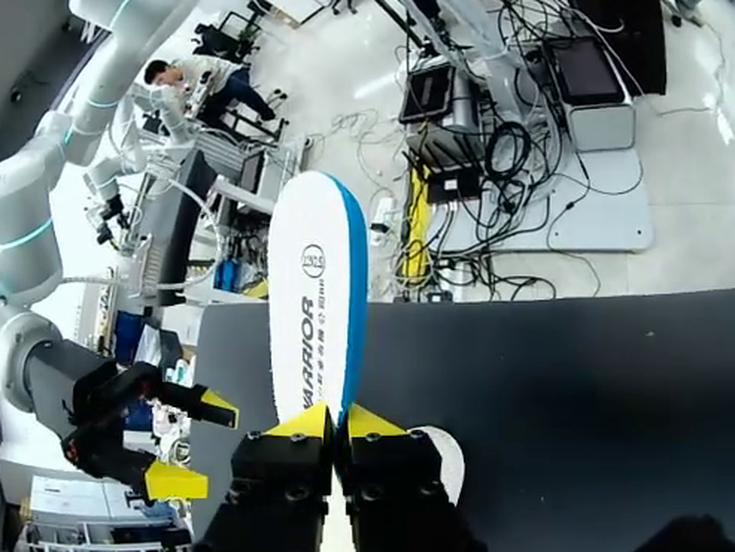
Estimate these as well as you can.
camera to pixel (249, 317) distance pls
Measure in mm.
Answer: 528 millimetres
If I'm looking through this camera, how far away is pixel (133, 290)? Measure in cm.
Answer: 108.2 centimetres
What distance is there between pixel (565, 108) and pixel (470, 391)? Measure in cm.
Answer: 84.3 centimetres
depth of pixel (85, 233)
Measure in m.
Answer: 2.911 metres
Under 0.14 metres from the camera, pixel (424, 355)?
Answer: nope
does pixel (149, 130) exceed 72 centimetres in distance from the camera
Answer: yep
